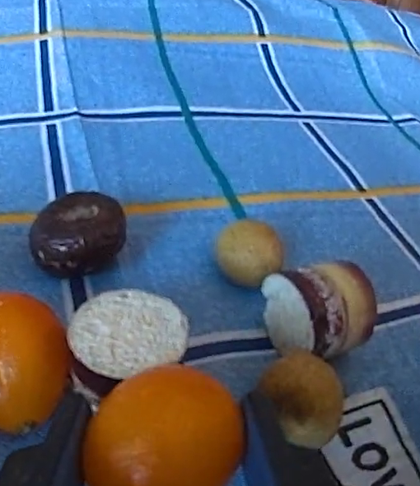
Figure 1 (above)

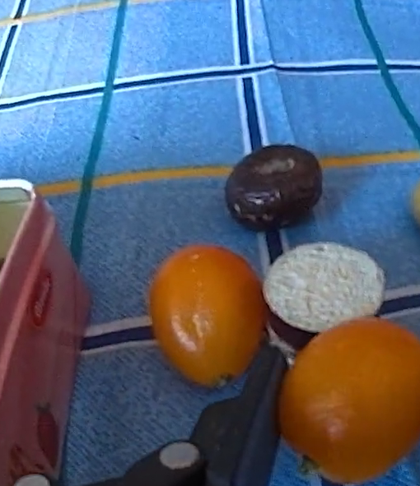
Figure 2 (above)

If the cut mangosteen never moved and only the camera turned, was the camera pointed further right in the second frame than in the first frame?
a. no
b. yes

a.

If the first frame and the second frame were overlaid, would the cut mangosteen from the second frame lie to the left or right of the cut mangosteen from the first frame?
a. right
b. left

a.

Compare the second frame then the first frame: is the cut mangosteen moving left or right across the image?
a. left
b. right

a.

